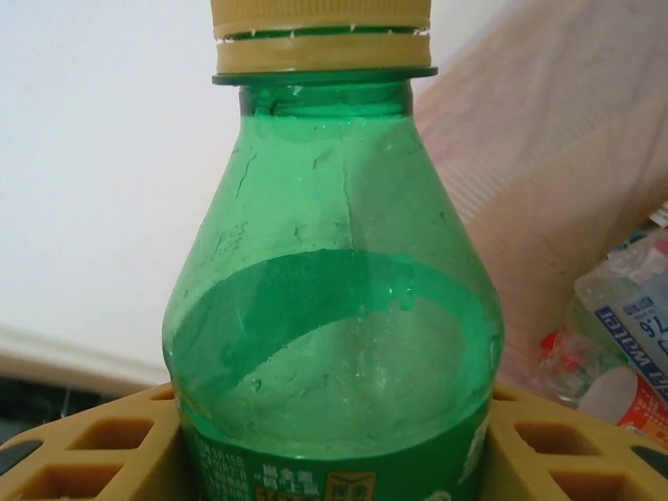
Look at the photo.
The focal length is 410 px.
[INFO] depth reading for the surface at [453, 67] (m): 0.25
[INFO] the surface at [63, 95] depth (from camera) (m): 0.35
[INFO] range the surface at [474, 294] to the surface at [194, 323] (m): 0.04
[INFO] direct distance the surface at [100, 452]–the surface at [63, 95] (m): 0.39
[INFO] the surface at [96, 56] vs the surface at [100, 452] depth delta (m): 0.27
